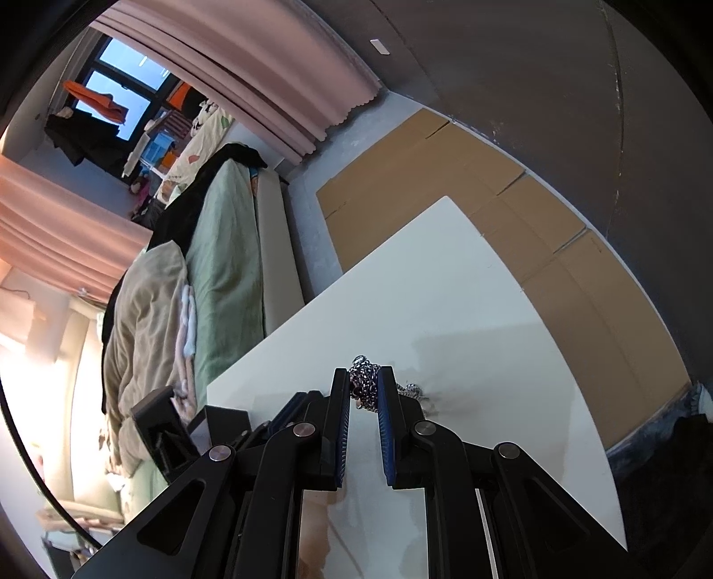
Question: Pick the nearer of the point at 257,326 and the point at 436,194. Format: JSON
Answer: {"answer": "point at 257,326"}

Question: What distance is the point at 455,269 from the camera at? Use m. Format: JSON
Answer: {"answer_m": 0.197}

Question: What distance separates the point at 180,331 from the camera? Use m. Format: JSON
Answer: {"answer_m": 0.503}

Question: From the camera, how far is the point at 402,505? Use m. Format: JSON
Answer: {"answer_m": 0.159}

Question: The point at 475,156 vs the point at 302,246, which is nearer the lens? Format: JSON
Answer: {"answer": "point at 475,156"}

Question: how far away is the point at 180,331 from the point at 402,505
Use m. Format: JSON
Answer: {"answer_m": 0.552}

